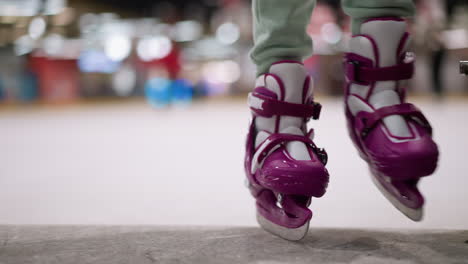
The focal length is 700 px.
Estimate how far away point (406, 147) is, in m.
0.876
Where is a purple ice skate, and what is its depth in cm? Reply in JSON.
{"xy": [388, 114], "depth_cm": 91.9}
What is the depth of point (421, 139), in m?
0.880
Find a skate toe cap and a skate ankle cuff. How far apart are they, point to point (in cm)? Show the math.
Skate toe cap: at (293, 175), depth ≈ 88.2 cm
Skate ankle cuff: at (282, 107), depth ≈ 95.0 cm
Difference across the image ≈ 8.9 cm
Depth difference = 95.0 - 88.2 = 6.8 cm
Distance = √(difference across the image² + depth difference²) = √(8.9² + 6.8²) = 11.2 cm
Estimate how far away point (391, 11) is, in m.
0.962
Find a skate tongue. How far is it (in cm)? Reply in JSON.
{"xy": [386, 58], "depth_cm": 95.4}
